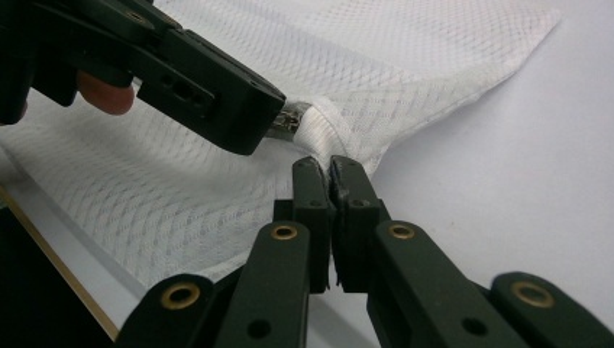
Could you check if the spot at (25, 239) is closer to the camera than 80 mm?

No.

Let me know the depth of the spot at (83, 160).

Approximately 177 mm.

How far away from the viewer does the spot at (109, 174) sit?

Approximately 168 mm.

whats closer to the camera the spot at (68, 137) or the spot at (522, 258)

The spot at (522, 258).

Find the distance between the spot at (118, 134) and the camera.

Approximately 185 mm.

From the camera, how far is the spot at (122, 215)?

Approximately 147 mm.

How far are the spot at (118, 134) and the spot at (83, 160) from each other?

Approximately 23 mm.

